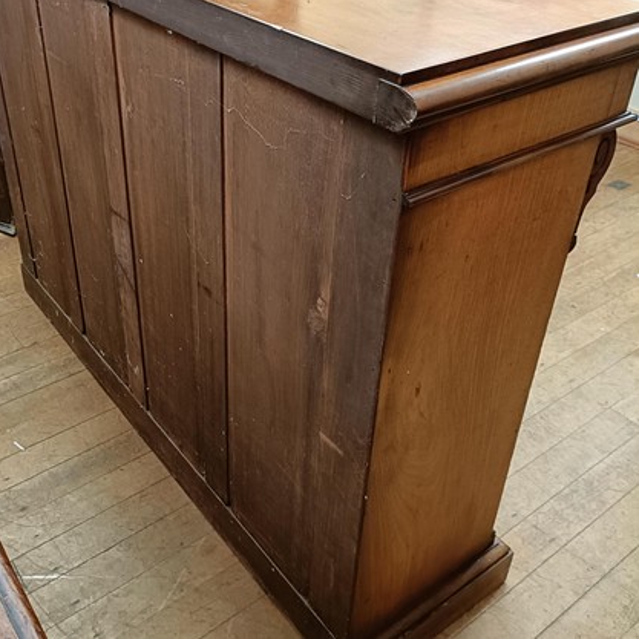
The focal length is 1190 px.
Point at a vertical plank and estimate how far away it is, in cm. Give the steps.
Pixel: (307, 322)
Edges: (298, 92), (334, 630)
Size in pixels = √((334 - 298)² + (630 - 92)²) = 539 px
Physical size ≈ 73.7 cm
Depth = focal length × physical size / size in pixels = 1190 × 73.7 / 539 = 162.7 cm
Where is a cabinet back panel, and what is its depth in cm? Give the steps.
Pixel: (178, 230)
Edges: (160, 28), (224, 497)
Size in pixels = √((224 - 160)² + (497 - 28)²) = 473 px
Physical size ≈ 74.9 cm
Depth = focal length × physical size / size in pixels = 1190 × 74.9 / 473 = 188.4 cm
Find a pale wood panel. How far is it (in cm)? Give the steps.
Pixel: (462, 370)
Edges: (370, 627), (526, 163)
Size in pixels = √((526 - 370)² + (627 - 163)²) = 490 px
Physical size ≈ 67.5 cm
Depth = focal length × physical size / size in pixels = 1190 × 67.5 / 490 = 163.9 cm
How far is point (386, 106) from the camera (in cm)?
131.8
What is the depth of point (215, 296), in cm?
183.9
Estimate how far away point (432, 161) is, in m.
1.378
